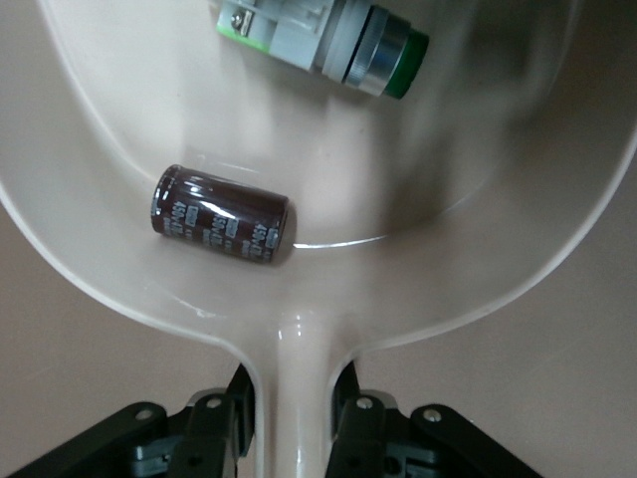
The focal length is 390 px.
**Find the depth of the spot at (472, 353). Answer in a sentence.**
Seen from the camera, the spot at (472, 353) lies at a depth of 202 mm.

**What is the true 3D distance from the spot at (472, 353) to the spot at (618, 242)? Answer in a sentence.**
Measured point to point, the spot at (472, 353) and the spot at (618, 242) are 87 mm apart.

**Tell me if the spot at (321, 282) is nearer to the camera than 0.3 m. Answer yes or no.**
Yes.

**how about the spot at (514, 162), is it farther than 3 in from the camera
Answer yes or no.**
Yes.

